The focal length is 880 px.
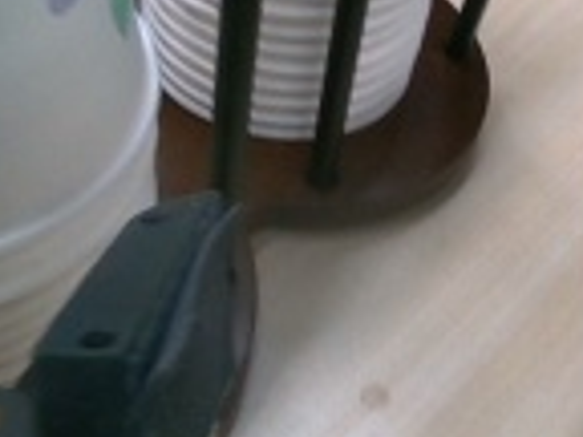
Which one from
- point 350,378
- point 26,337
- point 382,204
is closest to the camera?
point 26,337

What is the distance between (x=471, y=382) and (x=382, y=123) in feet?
0.230

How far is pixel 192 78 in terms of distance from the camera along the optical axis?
210mm

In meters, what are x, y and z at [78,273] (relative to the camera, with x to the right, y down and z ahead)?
(-0.032, 0.008, 0.139)

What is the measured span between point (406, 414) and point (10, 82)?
116 mm

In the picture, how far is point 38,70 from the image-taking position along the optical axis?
110 millimetres

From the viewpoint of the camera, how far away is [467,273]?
0.213 metres

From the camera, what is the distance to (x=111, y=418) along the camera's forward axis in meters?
0.067

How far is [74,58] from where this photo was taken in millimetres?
115

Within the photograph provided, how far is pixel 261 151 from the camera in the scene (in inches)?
8.43

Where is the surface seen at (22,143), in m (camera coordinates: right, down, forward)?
(-0.034, -0.010, 0.115)

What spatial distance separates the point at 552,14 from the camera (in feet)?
0.916

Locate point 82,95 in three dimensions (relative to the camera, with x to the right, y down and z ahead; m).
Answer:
(-0.027, -0.016, 0.119)

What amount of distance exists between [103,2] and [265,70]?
0.278 ft

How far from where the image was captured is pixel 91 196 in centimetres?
13.1

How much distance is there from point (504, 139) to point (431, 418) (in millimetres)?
89

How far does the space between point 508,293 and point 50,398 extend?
0.159 meters

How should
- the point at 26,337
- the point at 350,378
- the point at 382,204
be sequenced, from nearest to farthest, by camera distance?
the point at 26,337 < the point at 350,378 < the point at 382,204

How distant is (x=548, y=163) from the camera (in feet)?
0.782

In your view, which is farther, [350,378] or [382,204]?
[382,204]

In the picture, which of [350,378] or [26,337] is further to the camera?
[350,378]

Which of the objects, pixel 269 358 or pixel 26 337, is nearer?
pixel 26 337

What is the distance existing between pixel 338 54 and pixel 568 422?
0.095 meters
